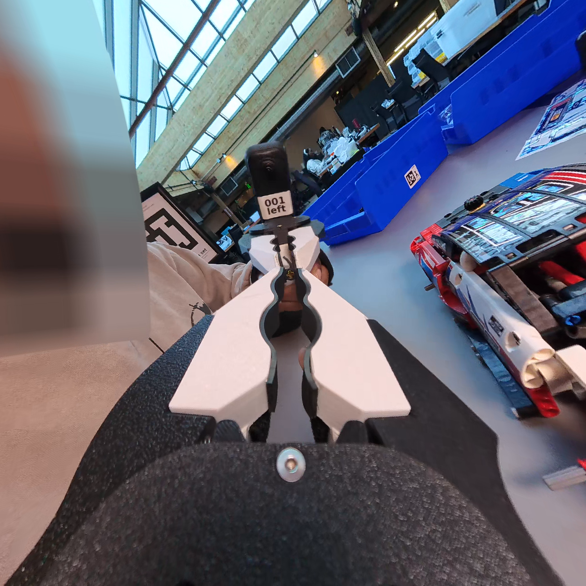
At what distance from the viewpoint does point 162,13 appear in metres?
4.320

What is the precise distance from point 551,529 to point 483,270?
12.9 centimetres

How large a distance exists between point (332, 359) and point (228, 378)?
0.105 ft

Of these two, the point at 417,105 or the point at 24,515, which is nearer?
the point at 24,515

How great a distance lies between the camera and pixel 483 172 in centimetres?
36.2

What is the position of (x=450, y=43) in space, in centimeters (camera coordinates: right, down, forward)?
(198.6, -313.9, 309.7)

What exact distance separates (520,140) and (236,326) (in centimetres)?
50.5

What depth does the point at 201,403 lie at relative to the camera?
65 mm

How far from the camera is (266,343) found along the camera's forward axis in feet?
0.274

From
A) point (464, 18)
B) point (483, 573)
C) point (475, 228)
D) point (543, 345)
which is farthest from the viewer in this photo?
point (464, 18)

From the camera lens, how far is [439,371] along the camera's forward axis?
0.588 ft

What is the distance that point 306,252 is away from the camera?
0.647 feet

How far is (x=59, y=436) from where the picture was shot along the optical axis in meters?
0.194

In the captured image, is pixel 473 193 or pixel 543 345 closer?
pixel 543 345

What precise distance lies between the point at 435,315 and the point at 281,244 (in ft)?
0.547

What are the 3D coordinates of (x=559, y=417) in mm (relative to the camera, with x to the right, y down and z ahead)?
(130, 61, 120)

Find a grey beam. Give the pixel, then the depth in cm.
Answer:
(564,477), 9.4 cm

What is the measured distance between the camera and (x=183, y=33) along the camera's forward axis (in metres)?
4.650

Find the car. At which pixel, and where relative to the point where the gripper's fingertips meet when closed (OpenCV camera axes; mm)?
[507,285], offset (106, 11, -31)
